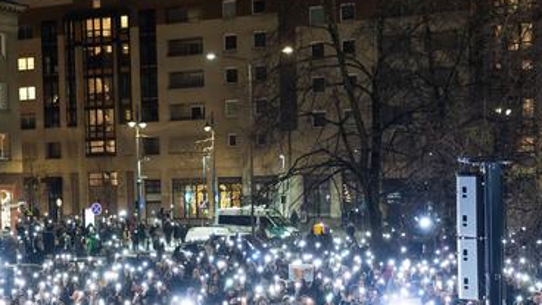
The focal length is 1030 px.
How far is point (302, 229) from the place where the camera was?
47.1 meters

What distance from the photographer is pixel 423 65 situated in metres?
29.5

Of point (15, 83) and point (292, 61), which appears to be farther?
point (15, 83)

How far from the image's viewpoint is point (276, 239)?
1556 inches

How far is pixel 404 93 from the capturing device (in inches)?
1185

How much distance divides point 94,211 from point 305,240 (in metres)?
10.4

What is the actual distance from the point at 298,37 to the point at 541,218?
1285cm

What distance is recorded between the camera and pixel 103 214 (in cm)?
7220

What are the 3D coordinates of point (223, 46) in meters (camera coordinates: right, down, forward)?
(-3.35, -7.31, 71.89)

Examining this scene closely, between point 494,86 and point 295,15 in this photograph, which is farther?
point 295,15

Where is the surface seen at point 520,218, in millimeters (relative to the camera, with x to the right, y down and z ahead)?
(5629, 1517, 23719)

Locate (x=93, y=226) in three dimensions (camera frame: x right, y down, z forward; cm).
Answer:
(-773, 319, 4434)

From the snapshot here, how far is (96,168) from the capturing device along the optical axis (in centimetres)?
7717

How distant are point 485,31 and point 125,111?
52.5 metres

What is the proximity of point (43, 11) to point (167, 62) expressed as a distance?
12066mm

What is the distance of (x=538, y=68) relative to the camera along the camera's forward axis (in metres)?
23.6

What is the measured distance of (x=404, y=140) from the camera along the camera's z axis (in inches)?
1177

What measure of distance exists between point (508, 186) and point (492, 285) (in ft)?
42.2

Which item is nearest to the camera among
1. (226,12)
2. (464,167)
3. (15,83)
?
(464,167)

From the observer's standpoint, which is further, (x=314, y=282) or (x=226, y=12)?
(x=226, y=12)

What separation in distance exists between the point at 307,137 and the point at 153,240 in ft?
75.2

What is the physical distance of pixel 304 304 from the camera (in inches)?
750

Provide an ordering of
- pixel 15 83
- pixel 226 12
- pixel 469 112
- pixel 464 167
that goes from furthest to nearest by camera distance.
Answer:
pixel 226 12, pixel 15 83, pixel 469 112, pixel 464 167
